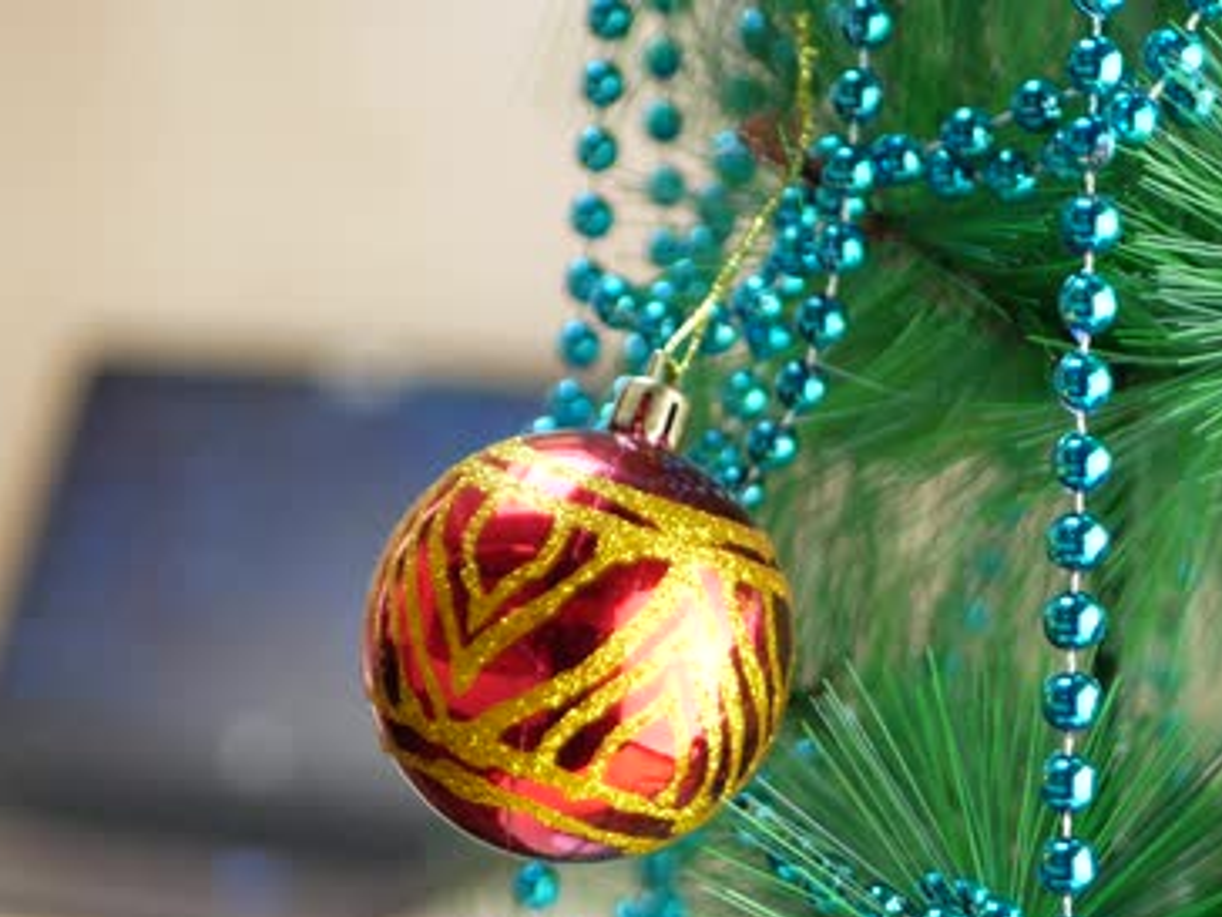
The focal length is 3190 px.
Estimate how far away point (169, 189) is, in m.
1.44
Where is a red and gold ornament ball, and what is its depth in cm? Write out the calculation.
Location: (579, 646)
Endpoints: (518, 438), (636, 854)
Apparent size = sqrt((636 - 518)**2 + (854 - 438)**2) = 432 px
True size ~ 6.5 cm
Depth = focal length * true size / apparent size = 3190 * 6.5 / 432 = 48.0 cm
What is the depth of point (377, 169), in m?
1.37
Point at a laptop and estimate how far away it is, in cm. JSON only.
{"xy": [176, 676], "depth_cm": 134.6}
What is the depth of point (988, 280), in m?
0.56
